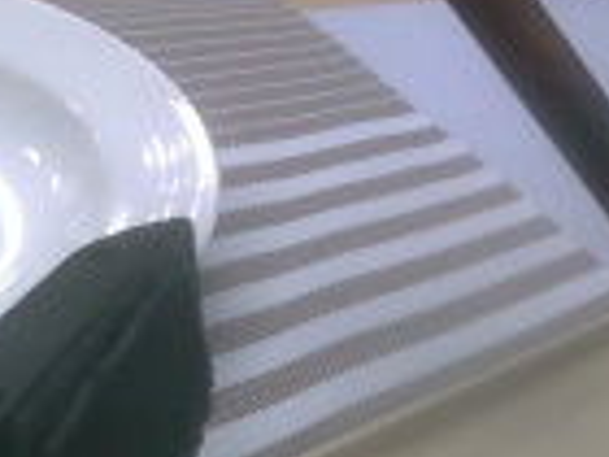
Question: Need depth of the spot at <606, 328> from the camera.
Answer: about 0.297 m

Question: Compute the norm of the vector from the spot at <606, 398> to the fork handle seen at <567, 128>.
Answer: about 0.176 m

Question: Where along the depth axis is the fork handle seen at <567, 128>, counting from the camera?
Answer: about 0.128 m

